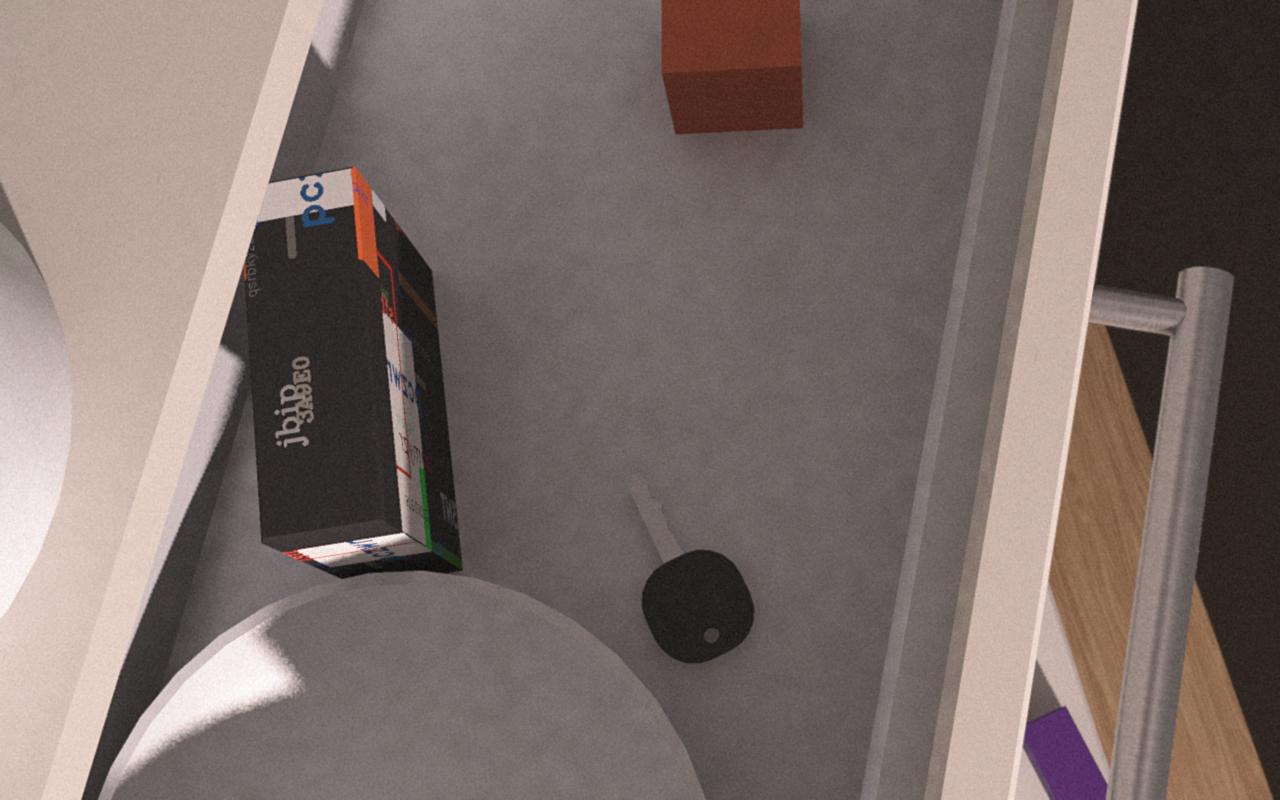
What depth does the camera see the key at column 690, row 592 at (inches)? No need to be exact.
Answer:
Around 14 in.
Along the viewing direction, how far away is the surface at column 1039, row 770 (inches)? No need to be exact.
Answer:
That's 24 in.
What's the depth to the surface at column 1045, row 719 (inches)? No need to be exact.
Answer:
Roughly 24 in.
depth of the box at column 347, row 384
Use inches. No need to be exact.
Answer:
The box at column 347, row 384 sits about 12 in away.
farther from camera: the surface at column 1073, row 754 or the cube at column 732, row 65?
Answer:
My answer is the surface at column 1073, row 754.
